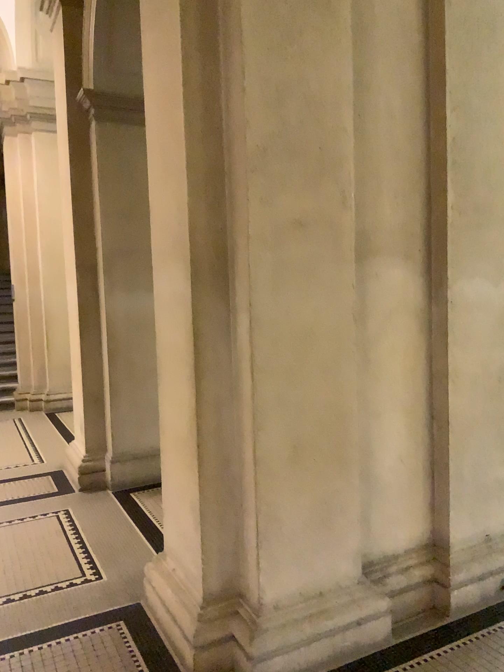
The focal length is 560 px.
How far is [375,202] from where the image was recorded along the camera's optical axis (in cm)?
262

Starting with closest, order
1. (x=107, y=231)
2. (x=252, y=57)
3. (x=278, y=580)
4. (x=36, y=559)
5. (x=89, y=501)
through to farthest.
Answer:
(x=252, y=57) → (x=278, y=580) → (x=36, y=559) → (x=89, y=501) → (x=107, y=231)

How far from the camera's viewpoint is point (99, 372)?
4.70 m

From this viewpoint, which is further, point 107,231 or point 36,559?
point 107,231

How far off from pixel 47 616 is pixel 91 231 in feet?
9.34

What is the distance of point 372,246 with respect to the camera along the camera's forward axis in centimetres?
263

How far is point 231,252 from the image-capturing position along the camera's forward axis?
2.34m

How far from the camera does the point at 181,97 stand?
89.8 inches

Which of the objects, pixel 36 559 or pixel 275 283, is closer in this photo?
pixel 275 283

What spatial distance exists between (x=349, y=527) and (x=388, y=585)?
0.40 m

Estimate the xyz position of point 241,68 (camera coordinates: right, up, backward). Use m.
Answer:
(-0.04, 1.03, -2.21)

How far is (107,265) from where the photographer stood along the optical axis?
15.1 ft

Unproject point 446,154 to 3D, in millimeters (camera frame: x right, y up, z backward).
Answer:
(958, 852, -2740)

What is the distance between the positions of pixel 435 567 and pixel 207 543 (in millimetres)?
1212

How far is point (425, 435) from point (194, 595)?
53.5 inches

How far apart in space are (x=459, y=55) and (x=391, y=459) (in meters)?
2.02

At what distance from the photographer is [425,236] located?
109 inches

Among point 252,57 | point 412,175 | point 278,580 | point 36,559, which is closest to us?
point 252,57

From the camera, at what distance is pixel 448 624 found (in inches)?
105

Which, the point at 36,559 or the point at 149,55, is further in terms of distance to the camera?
the point at 36,559

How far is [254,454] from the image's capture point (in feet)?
7.51

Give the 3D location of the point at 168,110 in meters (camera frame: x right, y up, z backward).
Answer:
(-0.34, 0.90, -2.30)

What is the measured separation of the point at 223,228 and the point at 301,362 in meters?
0.66
